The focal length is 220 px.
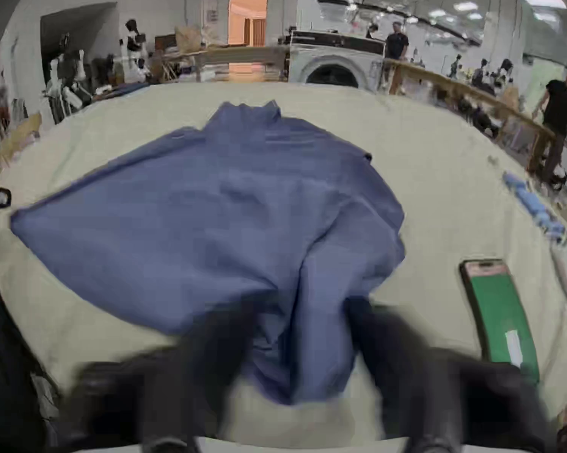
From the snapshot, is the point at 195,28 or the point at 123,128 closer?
the point at 123,128

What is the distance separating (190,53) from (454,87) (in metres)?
1.86

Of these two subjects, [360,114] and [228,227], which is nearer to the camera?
[228,227]

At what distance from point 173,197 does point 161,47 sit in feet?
18.80

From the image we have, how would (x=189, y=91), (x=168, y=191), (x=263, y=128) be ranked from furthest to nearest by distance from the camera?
(x=189, y=91) > (x=263, y=128) > (x=168, y=191)

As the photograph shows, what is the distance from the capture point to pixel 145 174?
0.21m

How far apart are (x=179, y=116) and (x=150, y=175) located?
352mm

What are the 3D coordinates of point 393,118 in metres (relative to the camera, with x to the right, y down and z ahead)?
(0.303, -0.297, 0.493)

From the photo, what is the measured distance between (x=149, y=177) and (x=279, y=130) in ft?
0.74

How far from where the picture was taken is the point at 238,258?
14.5 cm

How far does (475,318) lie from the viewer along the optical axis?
0.449 feet

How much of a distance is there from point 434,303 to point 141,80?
4300 millimetres

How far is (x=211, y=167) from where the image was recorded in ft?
0.70

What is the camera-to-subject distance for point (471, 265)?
0.17 m

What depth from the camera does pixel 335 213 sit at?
0.16 meters

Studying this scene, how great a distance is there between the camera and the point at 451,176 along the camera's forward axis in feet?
0.98

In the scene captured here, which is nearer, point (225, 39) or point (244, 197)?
point (244, 197)

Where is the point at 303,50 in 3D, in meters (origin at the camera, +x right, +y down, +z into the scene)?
(0.099, -1.061, 1.008)

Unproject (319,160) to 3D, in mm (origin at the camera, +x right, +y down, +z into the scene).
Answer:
(39, -73, 226)

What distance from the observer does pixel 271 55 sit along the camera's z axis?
3.847 ft

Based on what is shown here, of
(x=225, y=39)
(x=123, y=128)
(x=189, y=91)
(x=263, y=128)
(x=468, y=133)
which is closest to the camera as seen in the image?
(x=263, y=128)

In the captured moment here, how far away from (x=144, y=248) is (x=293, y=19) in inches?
257.06

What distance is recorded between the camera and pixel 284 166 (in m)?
0.22
